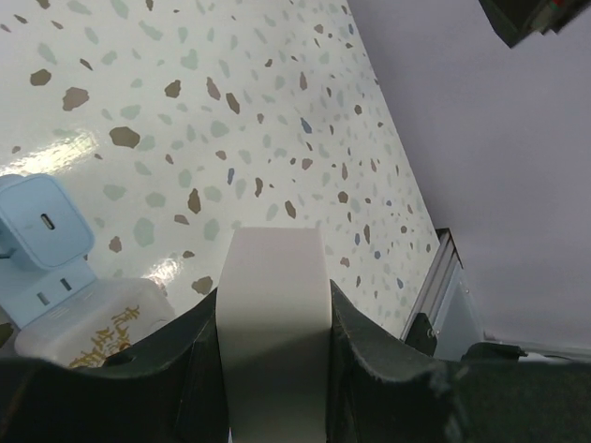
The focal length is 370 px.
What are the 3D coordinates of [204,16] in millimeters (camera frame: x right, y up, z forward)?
(-82, 184, 328)

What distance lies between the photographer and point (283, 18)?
408mm

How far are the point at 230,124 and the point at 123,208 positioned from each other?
12.9 centimetres

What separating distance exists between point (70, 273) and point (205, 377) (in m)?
0.159

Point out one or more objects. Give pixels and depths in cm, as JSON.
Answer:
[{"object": "strip", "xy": [273, 305], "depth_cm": 9.6}, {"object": "light blue plug", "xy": [39, 221], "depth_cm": 16.3}, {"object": "white adaptor", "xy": [90, 324], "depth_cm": 15.8}]

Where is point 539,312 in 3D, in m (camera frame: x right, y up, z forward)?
(0.472, -0.175, 0.689)

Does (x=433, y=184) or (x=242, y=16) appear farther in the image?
(x=433, y=184)

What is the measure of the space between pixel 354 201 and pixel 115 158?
298mm

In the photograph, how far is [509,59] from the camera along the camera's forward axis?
487 millimetres

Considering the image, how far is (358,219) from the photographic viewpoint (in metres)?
0.476

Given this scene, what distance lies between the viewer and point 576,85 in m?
0.467

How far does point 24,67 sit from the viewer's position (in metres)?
0.224

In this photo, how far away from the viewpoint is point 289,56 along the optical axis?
1.343 ft

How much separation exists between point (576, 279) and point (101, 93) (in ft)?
2.429

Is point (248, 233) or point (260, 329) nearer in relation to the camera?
point (260, 329)

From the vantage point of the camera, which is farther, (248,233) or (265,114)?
(265,114)

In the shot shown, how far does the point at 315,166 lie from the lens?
422mm

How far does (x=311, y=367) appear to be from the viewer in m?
0.101
